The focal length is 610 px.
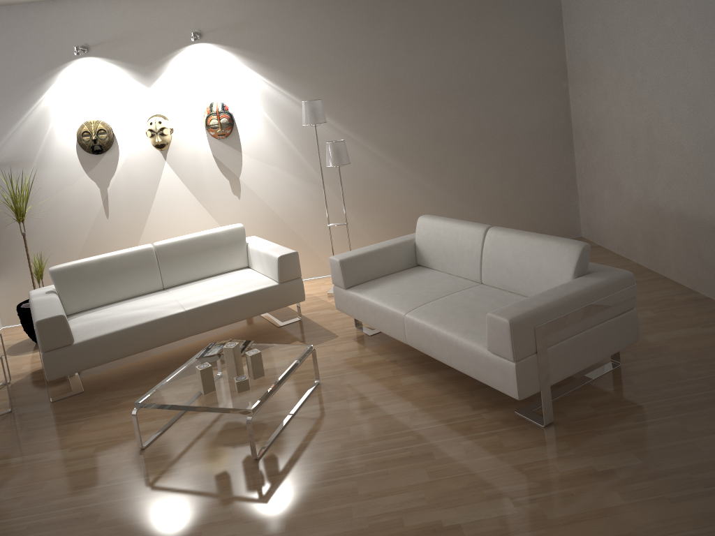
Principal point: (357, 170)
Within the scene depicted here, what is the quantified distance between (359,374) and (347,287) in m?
0.63

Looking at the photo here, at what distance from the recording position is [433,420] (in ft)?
10.1

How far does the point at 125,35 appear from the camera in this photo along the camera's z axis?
5352mm

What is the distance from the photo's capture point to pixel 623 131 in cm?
494

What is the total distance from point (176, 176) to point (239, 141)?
0.65 meters

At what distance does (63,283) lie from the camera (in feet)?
14.2

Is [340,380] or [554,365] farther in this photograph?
[340,380]

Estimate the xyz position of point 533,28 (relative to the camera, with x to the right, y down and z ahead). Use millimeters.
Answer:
(1639, -1325, 5705)

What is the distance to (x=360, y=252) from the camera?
167 inches

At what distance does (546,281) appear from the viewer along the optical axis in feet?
11.0

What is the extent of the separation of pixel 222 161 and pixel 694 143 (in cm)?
378

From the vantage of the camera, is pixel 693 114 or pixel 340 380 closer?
pixel 340 380

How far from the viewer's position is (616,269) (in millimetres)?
3241

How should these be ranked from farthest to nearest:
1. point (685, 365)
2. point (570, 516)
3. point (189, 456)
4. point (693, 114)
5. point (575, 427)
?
point (693, 114) → point (685, 365) → point (189, 456) → point (575, 427) → point (570, 516)

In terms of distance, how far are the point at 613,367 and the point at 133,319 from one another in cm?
297

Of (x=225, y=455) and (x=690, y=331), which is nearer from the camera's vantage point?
(x=225, y=455)

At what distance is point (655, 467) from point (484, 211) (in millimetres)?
3446

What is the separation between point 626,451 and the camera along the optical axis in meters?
2.64

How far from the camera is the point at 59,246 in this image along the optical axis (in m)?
5.50

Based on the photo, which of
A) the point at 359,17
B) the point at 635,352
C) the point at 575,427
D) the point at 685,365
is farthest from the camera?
the point at 359,17

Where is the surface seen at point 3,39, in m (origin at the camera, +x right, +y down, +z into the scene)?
(-3.05, -1.12, 5.25)

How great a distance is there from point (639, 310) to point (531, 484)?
198 centimetres

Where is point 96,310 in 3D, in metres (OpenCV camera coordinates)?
(-1.85, 1.00, 4.33)
